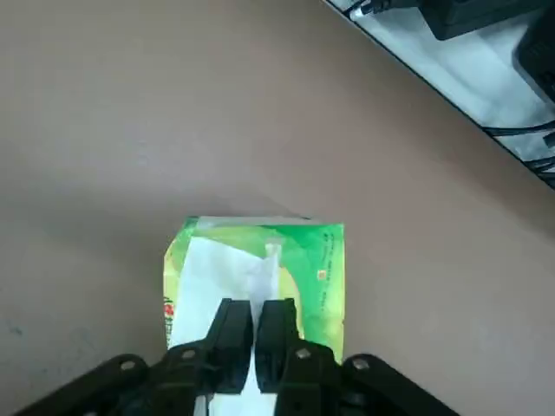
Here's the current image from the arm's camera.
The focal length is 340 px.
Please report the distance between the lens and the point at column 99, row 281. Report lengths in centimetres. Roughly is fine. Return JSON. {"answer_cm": 23}
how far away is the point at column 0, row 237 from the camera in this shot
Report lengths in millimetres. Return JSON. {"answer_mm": 215}
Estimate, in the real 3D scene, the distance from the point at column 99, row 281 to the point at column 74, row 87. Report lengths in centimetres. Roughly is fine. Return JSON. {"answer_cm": 13}
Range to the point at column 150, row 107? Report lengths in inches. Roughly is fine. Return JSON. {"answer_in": 9}
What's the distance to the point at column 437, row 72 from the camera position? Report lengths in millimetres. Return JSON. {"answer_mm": 296}
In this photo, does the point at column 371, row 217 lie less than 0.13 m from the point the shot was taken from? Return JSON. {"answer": false}
